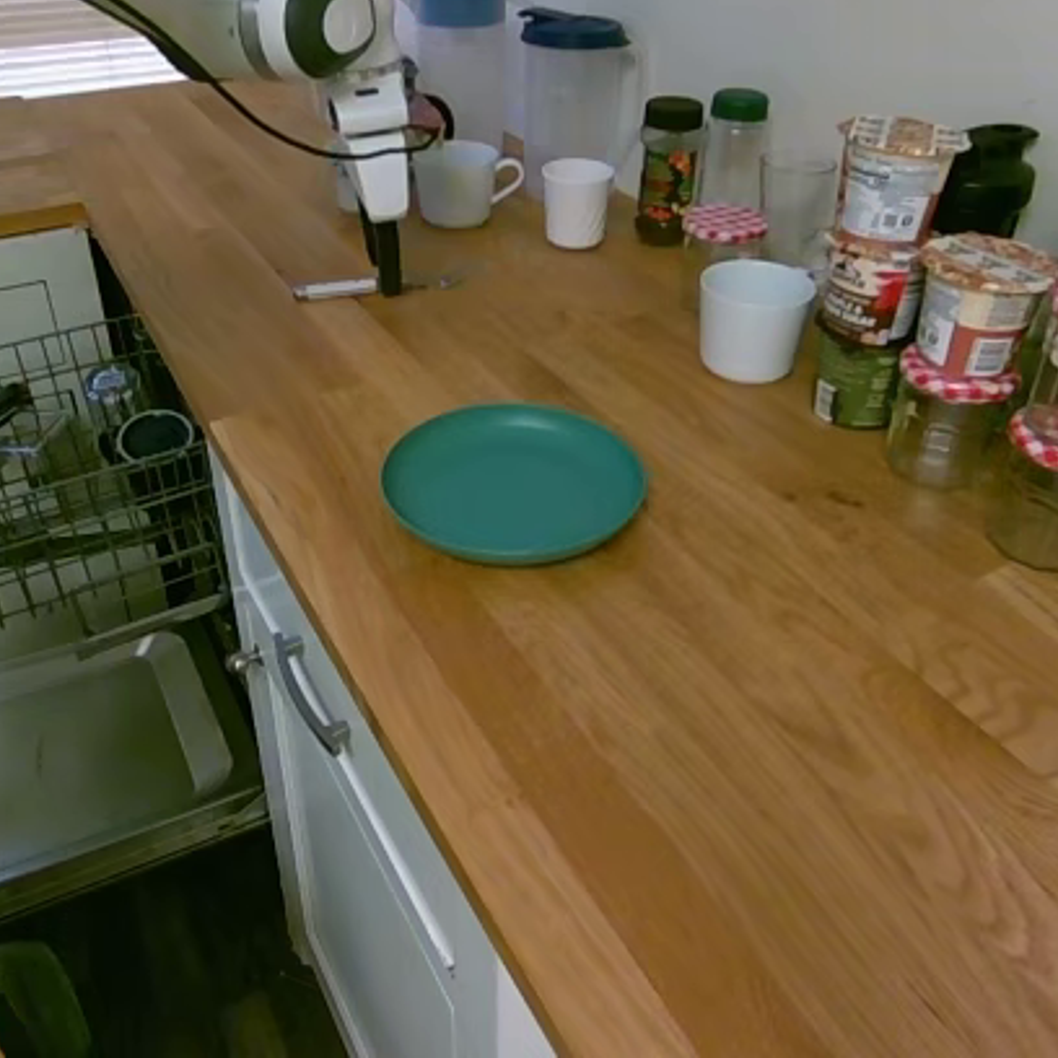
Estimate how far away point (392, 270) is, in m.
0.997
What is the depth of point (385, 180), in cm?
89.9
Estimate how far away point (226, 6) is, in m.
0.812
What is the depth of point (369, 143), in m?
0.889
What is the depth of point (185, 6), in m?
0.828
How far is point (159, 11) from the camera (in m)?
0.810
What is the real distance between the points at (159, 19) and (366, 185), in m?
0.214
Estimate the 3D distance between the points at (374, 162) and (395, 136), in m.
0.030
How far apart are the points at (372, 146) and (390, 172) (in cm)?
2.7
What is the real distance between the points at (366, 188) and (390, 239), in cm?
8.2
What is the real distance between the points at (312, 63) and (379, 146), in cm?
9.9
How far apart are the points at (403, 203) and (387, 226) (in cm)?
5.4
